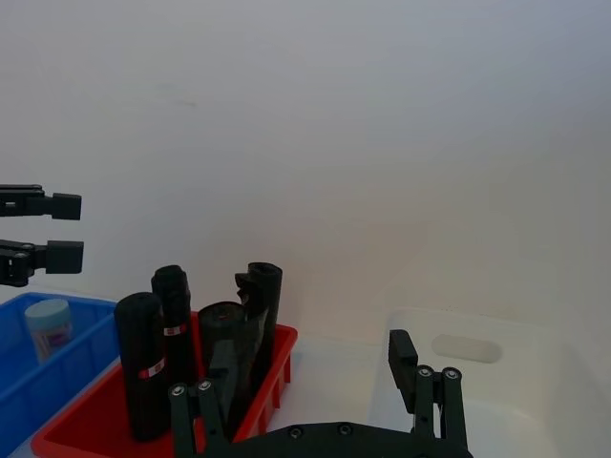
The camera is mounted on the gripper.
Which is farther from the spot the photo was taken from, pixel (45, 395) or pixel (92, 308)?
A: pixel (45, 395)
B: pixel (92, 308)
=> B: pixel (92, 308)
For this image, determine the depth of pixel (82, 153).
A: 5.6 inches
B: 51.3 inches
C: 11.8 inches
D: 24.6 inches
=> D: 24.6 inches
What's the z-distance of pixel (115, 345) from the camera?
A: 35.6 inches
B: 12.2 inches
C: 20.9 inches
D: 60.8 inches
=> C: 20.9 inches
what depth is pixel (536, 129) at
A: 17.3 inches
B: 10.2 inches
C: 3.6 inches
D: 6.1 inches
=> A: 17.3 inches
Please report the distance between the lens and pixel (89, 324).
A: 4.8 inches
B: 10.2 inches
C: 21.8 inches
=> C: 21.8 inches
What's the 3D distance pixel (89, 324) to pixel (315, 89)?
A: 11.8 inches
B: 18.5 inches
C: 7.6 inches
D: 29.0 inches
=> B: 18.5 inches
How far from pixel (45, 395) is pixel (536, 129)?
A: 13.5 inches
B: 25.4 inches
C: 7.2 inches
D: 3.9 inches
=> B: 25.4 inches
